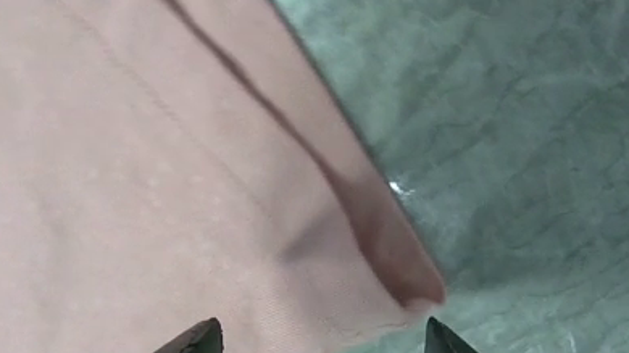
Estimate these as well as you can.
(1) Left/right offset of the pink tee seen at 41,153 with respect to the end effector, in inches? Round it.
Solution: About 3 in to the left, I think.
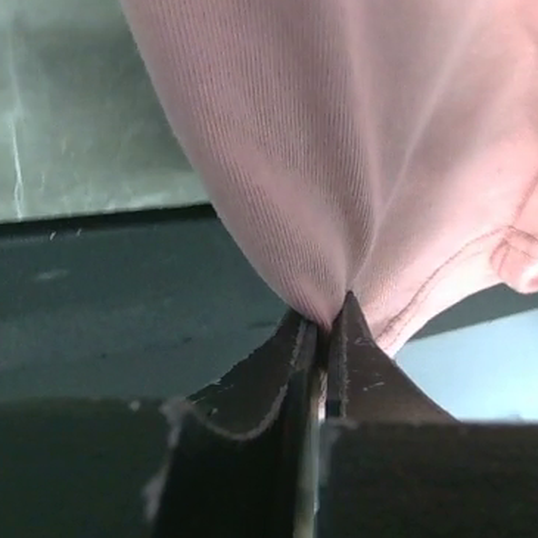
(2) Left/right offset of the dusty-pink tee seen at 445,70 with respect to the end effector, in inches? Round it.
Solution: About 1 in to the right, I think.
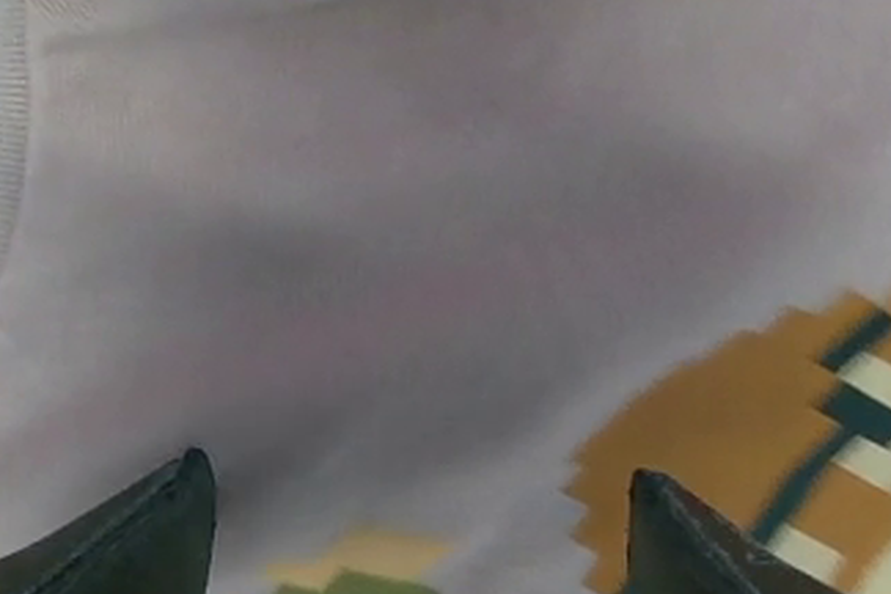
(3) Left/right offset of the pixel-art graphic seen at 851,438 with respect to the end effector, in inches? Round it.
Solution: About 3 in to the right, I think.
